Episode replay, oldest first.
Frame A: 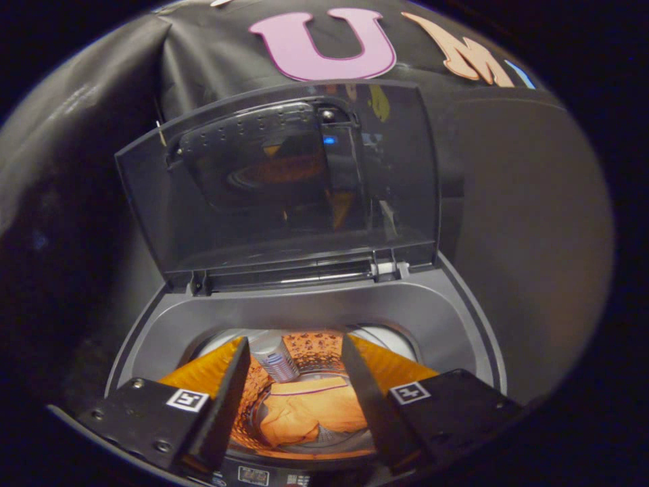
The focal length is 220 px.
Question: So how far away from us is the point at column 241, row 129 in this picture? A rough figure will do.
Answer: It's 0.17 metres away.

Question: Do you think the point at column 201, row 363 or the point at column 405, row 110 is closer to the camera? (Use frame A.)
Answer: The point at column 201, row 363, I think.

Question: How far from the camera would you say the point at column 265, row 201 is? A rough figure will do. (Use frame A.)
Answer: It's roughly 0.22 metres from the lens.

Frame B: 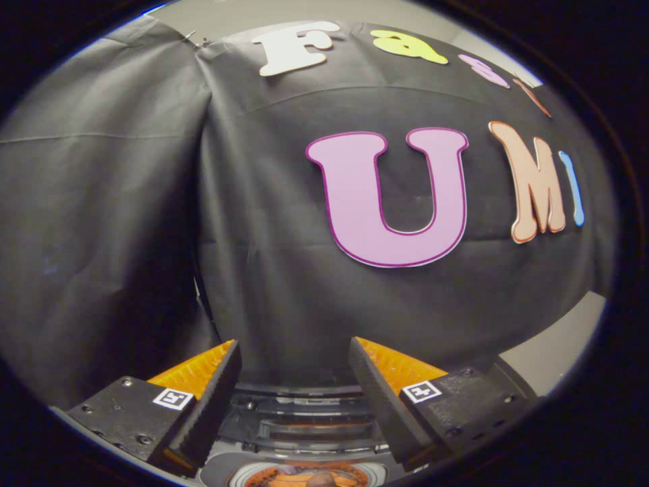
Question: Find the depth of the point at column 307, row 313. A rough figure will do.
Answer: Approximately 0.43 metres.

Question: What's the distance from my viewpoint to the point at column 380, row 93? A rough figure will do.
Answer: Depth: 0.35 metres.

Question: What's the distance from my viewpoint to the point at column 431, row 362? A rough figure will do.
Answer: Depth: 0.40 metres.

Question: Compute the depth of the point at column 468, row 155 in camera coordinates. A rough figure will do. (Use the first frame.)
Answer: 0.39 metres.

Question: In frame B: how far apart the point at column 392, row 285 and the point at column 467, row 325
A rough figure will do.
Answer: Around 0.22 metres, point to point.

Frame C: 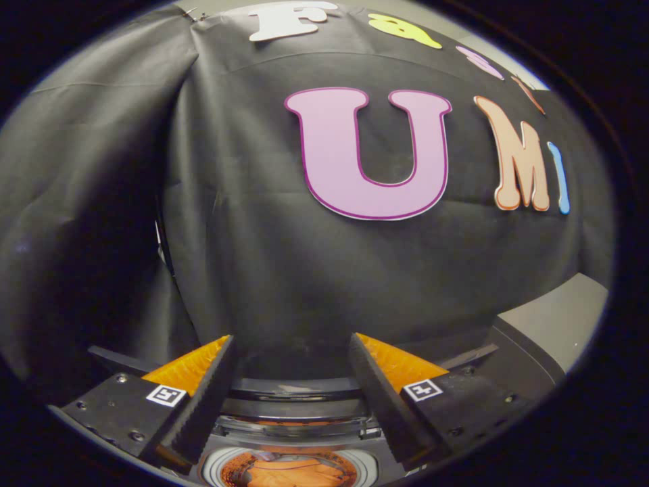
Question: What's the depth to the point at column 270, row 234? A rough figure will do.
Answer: It's roughly 0.33 metres from the lens.

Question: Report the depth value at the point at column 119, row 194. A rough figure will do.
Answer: Around 0.20 metres.

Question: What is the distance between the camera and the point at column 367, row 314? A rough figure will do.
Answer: 0.35 metres.

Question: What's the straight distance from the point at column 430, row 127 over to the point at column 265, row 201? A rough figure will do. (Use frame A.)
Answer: That's roughly 0.19 metres.

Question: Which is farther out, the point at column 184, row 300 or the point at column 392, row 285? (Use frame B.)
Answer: The point at column 392, row 285, by depth.

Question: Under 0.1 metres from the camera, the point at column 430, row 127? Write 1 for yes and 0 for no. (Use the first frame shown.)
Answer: 0

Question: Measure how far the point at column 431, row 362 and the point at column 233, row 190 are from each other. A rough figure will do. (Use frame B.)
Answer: Roughly 0.61 metres in a straight line.

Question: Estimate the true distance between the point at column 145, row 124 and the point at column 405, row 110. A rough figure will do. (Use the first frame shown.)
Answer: 0.46 metres

